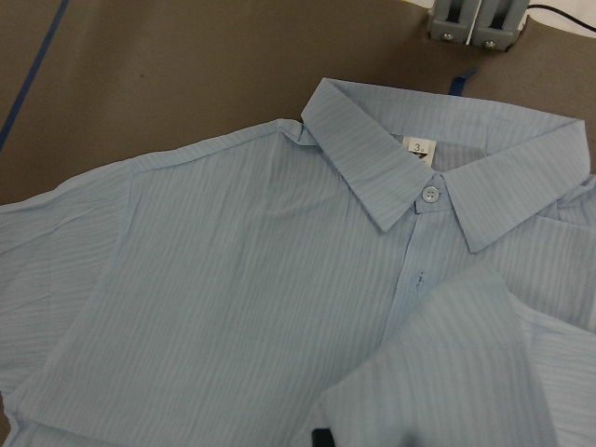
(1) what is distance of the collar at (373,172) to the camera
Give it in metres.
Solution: The collar at (373,172) sits about 0.339 m away.
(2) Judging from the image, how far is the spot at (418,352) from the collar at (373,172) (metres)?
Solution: The distance is about 0.159 m.
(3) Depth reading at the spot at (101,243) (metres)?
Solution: It's about 0.371 m away.
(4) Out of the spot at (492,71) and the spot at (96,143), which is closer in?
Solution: It looks like the spot at (492,71) is nearer.
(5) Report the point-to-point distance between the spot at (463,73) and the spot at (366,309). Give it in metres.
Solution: Best guess: 0.204 m.
